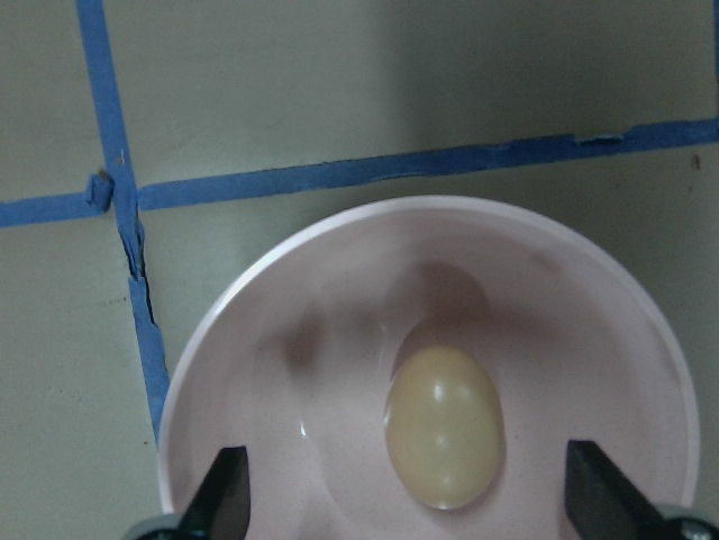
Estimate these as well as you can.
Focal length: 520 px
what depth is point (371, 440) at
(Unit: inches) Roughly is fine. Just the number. 8
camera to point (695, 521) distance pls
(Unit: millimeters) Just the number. 103
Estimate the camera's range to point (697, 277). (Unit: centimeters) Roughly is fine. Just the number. 21
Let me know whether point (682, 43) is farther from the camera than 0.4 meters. No.
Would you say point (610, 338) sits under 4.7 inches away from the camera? No.
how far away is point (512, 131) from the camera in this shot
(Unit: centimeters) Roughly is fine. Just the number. 20
